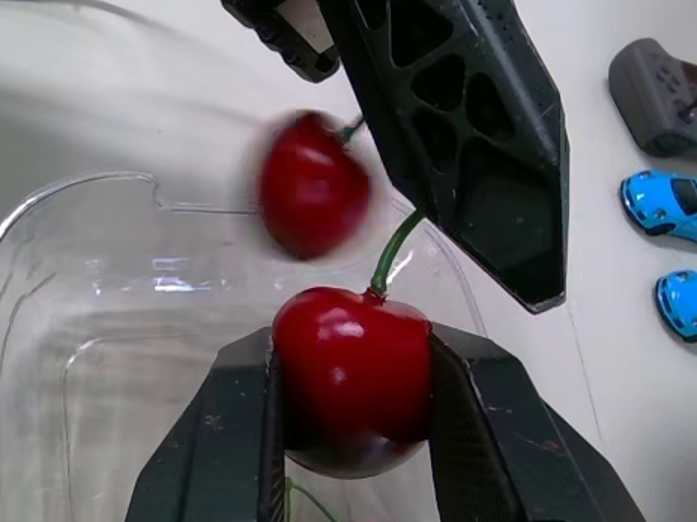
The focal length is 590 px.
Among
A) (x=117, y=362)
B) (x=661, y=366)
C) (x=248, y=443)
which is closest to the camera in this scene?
(x=248, y=443)

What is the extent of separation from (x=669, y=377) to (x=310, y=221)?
0.324m

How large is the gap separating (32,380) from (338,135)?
0.503ft

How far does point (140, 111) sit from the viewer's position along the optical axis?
271 millimetres

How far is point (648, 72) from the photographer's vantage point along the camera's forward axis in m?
0.455

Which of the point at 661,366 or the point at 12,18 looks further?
the point at 661,366

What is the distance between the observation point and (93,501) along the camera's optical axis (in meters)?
0.188

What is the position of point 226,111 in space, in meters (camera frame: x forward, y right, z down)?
(0.294, -0.062, -0.074)

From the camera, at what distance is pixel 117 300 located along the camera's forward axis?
0.733 ft

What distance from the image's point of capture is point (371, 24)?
0.093 metres

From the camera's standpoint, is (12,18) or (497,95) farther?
(12,18)

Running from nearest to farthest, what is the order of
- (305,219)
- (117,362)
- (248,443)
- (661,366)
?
1. (248,443)
2. (305,219)
3. (117,362)
4. (661,366)

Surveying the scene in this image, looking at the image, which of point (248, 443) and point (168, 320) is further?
point (168, 320)

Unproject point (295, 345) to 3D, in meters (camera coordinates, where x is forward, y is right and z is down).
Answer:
(0.085, -0.008, 0.013)

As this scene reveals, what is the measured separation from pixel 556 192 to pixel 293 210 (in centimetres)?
4.9

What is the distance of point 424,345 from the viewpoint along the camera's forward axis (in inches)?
3.44

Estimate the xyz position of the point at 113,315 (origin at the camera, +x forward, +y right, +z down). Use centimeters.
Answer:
(22.0, -9.2, 2.1)

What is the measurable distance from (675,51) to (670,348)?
327 millimetres

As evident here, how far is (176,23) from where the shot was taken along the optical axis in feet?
1.006

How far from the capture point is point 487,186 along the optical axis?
89 millimetres

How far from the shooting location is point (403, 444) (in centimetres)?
8.7

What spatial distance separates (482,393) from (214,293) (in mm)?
185

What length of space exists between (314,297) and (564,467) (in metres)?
0.043
